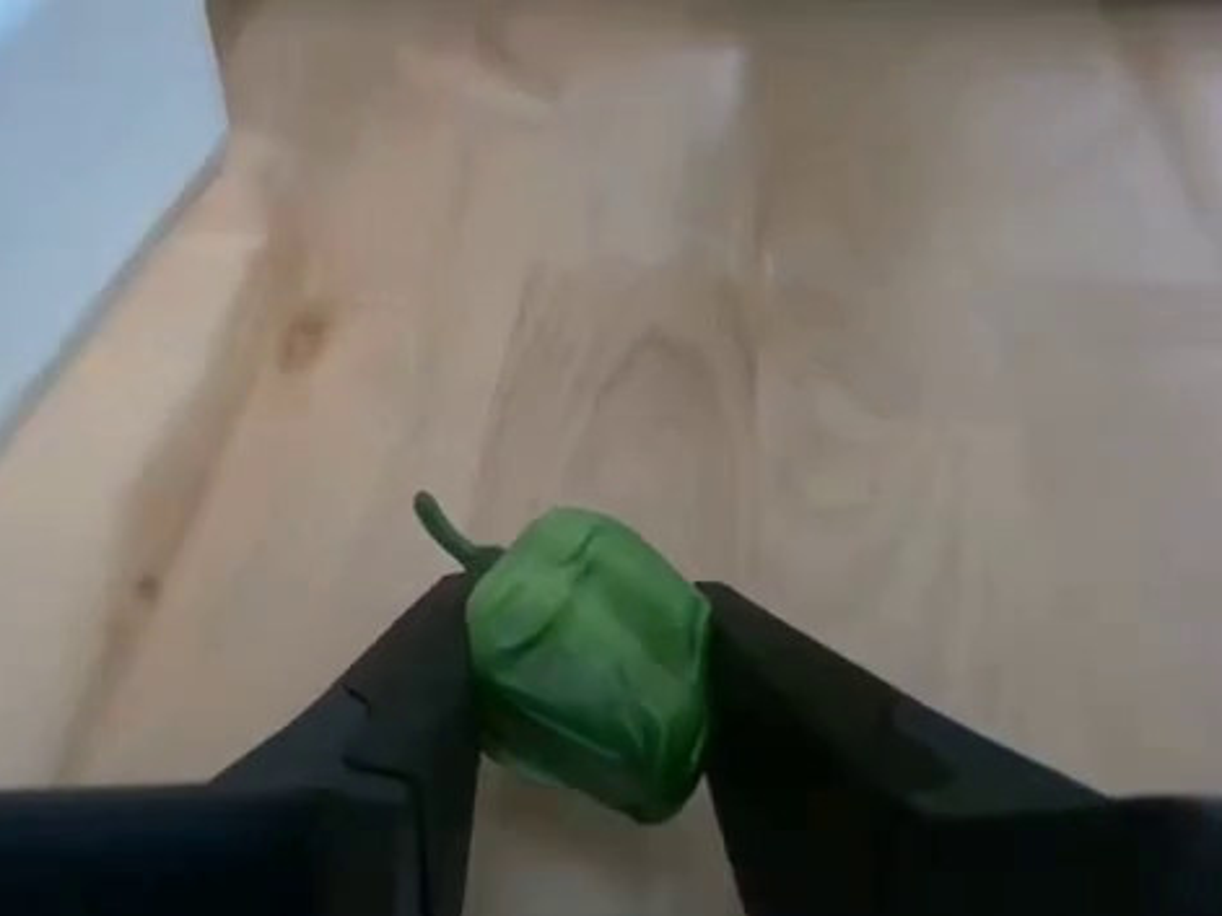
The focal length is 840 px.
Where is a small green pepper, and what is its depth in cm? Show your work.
Position in the image: (585, 657)
Edge pixels: (546, 782), (574, 506)
Span in the image = sqrt((574 - 546)**2 + (782 - 506)**2) = 277 px
Real span ~ 3.1 cm
Depth = focal length * real span / span in the image = 840 * 3.1 / 277 = 9.4 cm
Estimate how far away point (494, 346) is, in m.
0.163
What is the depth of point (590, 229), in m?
0.183
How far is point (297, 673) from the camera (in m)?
0.124
